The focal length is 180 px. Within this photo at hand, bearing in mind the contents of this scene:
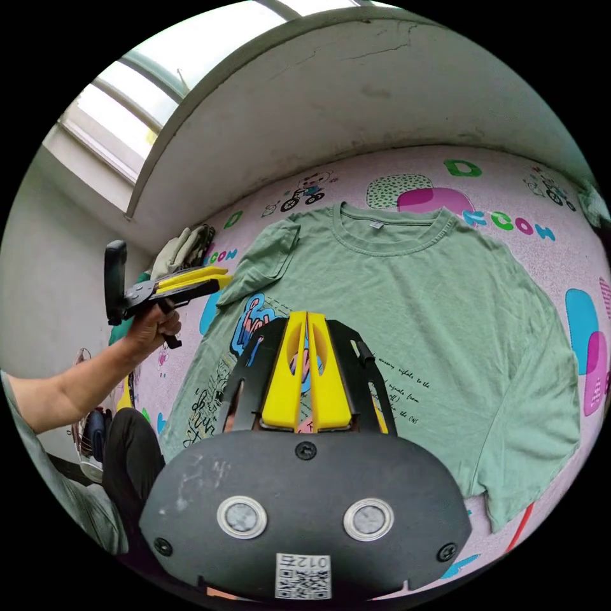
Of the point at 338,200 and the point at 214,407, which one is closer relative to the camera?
the point at 214,407

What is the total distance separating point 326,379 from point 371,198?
395 millimetres

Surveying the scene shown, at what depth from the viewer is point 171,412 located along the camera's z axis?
1.232 feet

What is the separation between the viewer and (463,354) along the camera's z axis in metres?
0.156

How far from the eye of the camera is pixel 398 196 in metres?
0.295

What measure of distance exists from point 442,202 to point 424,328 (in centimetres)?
25.2

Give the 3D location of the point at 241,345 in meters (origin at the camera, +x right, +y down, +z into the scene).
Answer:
(-0.123, 0.064, 0.325)

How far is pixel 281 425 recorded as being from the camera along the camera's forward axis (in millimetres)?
56

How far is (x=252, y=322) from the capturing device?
33.2cm

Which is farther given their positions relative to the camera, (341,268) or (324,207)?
(324,207)

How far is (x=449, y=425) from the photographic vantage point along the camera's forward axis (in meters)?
0.134

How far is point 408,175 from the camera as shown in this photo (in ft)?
1.005

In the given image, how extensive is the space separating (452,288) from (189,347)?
1.918ft

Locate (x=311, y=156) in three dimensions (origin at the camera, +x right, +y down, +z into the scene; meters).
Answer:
(0.018, -0.538, 0.487)

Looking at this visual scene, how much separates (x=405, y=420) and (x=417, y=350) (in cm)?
8.3

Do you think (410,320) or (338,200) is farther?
(338,200)

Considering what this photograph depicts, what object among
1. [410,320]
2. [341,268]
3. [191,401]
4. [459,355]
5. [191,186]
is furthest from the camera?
[191,186]

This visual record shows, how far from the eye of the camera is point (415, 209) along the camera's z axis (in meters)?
0.262

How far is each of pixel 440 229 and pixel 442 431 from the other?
286mm

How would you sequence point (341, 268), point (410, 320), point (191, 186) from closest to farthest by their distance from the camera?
point (410, 320), point (341, 268), point (191, 186)

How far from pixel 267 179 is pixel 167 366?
80.1 cm

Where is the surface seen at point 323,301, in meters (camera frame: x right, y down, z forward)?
(0.026, -0.016, 0.278)

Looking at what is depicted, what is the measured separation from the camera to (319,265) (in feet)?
1.025
